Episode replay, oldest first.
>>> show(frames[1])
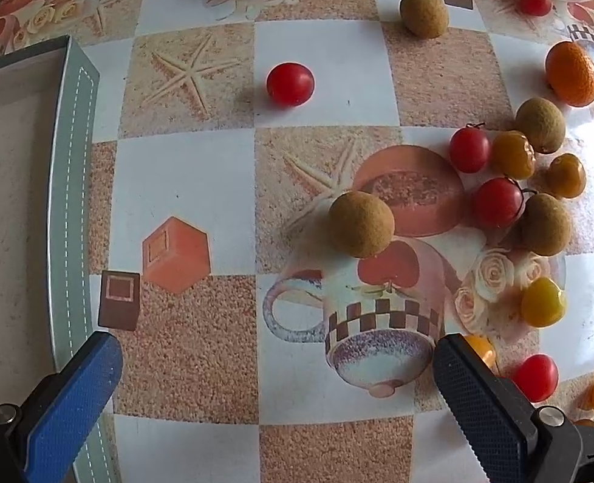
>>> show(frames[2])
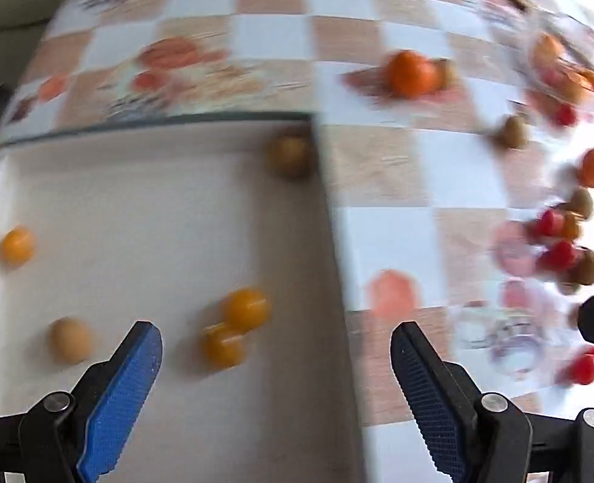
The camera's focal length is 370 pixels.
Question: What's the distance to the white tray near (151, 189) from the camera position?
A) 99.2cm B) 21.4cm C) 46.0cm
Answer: B

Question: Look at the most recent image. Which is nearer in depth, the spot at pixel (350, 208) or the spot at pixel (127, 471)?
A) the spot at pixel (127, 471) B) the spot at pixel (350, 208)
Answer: A

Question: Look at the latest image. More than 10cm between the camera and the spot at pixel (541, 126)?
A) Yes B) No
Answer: A

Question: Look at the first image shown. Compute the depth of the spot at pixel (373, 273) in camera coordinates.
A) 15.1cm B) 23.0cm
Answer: A

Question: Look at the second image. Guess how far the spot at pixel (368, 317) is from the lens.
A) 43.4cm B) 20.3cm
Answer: B

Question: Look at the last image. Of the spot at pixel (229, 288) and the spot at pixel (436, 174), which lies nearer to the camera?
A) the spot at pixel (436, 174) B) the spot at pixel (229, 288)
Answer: B

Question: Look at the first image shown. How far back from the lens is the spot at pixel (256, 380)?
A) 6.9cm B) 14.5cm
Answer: B

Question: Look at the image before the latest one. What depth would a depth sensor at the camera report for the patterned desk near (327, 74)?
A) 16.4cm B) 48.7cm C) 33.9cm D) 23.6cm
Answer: A

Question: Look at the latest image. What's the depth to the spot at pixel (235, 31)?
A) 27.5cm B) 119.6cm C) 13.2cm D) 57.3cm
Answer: A

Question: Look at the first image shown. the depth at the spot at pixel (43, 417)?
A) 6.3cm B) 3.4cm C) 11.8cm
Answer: A

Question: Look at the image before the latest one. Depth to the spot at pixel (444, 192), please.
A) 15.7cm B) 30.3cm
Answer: A

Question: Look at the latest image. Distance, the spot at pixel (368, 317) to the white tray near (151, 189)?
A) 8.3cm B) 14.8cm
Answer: B

